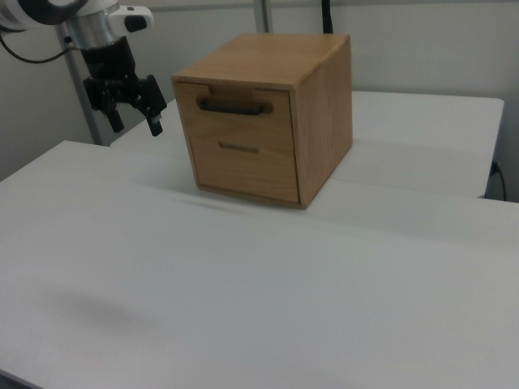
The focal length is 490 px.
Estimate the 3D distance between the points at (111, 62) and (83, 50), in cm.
6.0
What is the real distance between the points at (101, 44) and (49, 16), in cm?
10.4
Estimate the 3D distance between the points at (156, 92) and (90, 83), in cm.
13.0
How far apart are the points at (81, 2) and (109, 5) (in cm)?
5.9
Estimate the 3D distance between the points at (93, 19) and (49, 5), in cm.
9.1
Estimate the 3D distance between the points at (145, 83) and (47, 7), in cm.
18.5
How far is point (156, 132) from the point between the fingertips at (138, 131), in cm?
5.3
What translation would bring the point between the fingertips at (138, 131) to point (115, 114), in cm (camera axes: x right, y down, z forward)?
-4.2, -3.1, 0.6
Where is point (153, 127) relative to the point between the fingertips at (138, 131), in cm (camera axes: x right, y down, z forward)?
3.6, -0.2, -3.9
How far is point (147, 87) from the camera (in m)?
0.785
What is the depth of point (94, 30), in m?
0.729
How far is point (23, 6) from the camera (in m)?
0.622
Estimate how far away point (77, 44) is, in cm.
74.9
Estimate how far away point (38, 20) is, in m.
0.642
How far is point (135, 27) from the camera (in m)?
0.754
